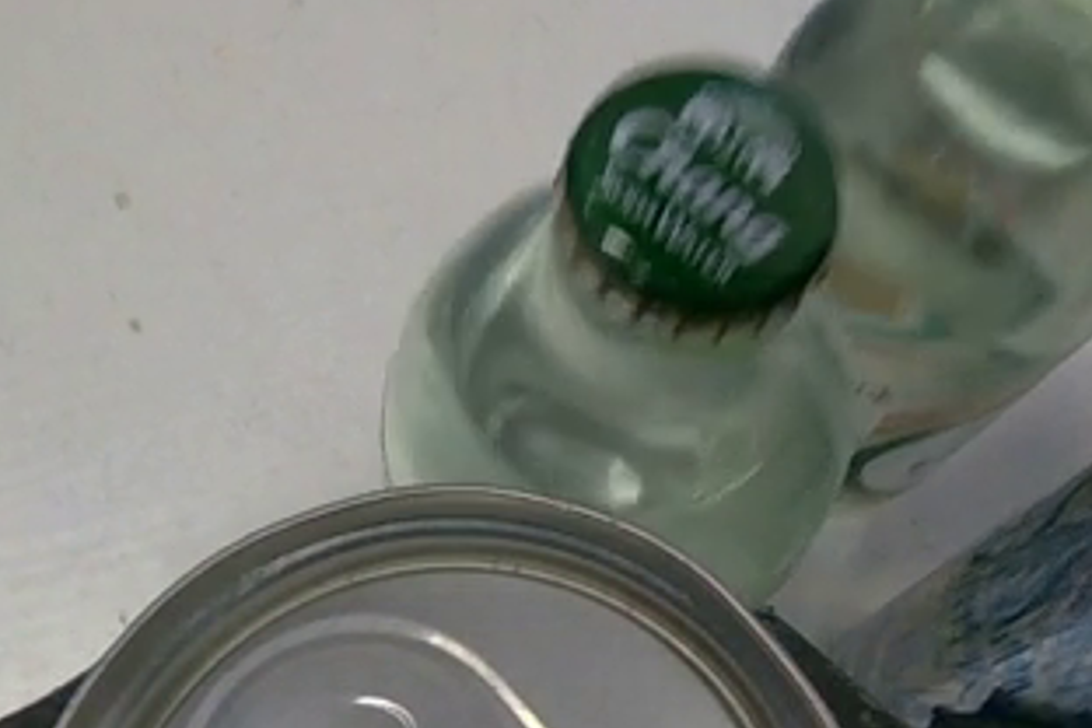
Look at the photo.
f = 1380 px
Query: which of the green Chang cap at (698,180) and the bottle at (992,78) does the camera see from farther away
Result: the bottle
Query: Estimate the green Chang cap at (698,180)'s real width, not how big it looks in the image.
Result: 1.0 inches
Query: Say how far the bottle at (992,78) is from the green Chang cap at (698,180).
Result: 2.4 inches
